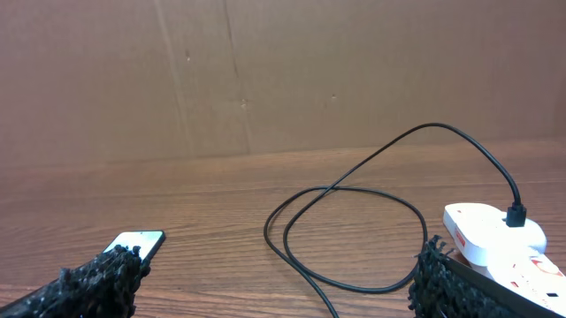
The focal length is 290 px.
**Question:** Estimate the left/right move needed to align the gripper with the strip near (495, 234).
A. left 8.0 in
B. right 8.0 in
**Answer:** B.

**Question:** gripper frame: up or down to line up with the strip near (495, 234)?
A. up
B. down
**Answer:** B.

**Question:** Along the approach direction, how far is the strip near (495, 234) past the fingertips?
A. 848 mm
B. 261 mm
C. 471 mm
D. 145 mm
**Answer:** D.

